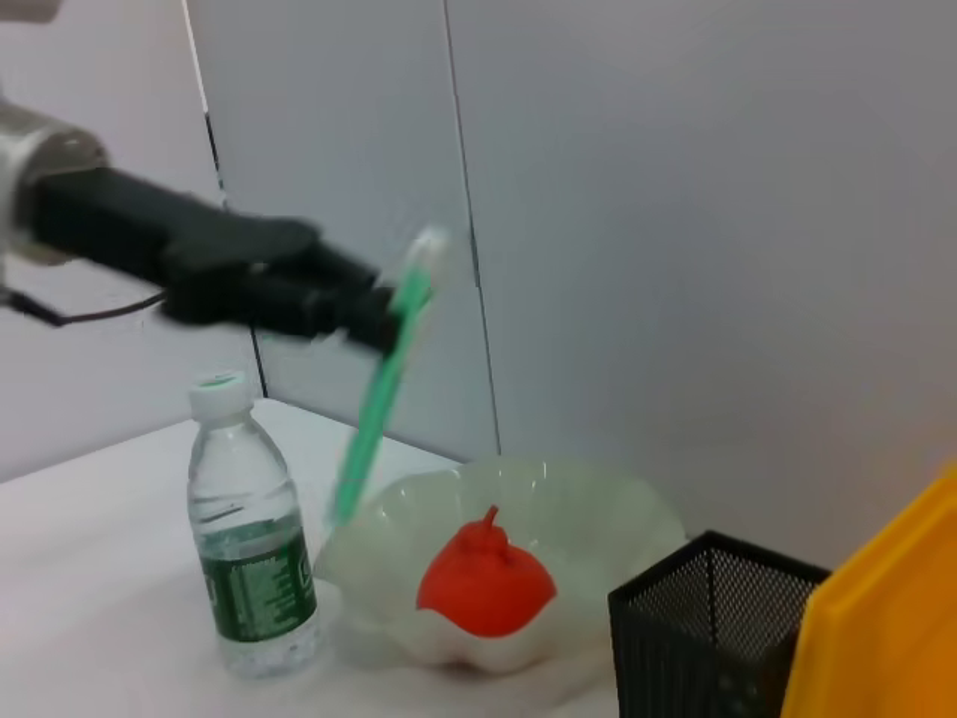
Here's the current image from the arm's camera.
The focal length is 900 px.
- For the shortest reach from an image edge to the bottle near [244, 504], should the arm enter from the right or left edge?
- left
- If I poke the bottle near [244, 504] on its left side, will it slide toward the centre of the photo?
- yes
